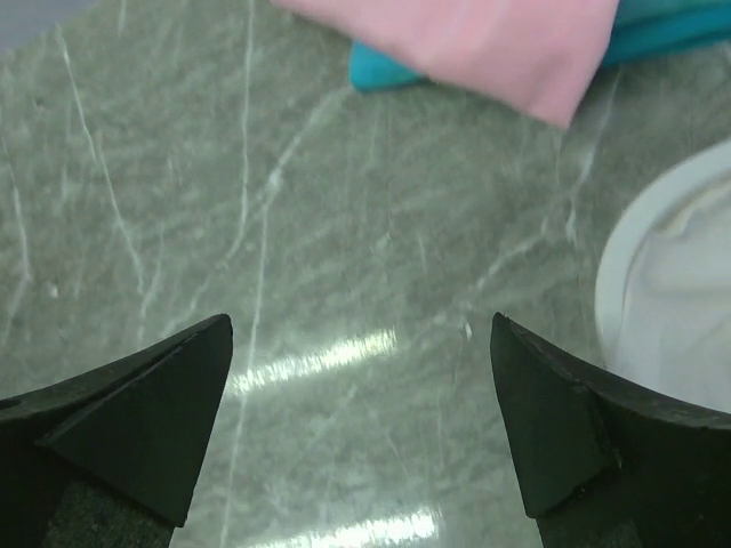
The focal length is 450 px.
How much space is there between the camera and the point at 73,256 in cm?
39.9

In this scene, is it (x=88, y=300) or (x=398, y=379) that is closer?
(x=398, y=379)

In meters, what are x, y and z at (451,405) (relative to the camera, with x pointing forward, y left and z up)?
(0.283, -0.048, -0.085)

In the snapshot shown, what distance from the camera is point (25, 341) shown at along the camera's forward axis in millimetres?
398

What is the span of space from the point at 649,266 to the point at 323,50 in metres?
0.291

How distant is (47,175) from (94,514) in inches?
18.09

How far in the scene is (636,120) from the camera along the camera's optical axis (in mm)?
281

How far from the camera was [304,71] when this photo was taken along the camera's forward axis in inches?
14.25

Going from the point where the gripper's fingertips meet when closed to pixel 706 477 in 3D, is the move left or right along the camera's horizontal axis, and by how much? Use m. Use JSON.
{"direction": "right", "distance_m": 0.045}

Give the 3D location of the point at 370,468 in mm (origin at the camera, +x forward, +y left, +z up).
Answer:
(290, 3, -128)

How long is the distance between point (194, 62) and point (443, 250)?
287 mm

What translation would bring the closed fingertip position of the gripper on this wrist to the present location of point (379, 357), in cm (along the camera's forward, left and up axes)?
(15.2, -0.9, -3.9)

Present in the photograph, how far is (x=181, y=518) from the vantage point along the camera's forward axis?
113 millimetres

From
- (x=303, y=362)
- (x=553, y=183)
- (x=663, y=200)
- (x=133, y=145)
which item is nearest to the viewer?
(x=663, y=200)

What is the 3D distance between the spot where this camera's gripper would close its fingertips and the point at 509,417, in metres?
0.054

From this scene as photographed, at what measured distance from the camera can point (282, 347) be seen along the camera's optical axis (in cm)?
32.4

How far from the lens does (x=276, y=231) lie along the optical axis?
13.48 inches

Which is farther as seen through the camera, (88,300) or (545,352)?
(88,300)

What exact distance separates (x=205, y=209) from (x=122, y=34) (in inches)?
8.66

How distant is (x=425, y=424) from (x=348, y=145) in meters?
0.205

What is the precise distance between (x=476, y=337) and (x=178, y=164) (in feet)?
0.935

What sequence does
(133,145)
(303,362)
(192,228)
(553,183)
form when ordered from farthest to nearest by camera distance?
(133,145), (192,228), (303,362), (553,183)

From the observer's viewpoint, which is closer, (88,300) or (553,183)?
(553,183)

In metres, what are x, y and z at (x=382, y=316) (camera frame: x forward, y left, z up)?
(0.306, -0.005, -0.031)

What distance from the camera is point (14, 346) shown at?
0.401 meters

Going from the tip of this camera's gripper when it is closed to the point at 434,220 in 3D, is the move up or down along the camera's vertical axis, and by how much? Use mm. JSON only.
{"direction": "up", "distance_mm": 53}

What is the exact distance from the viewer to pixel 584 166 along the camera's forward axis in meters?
0.285
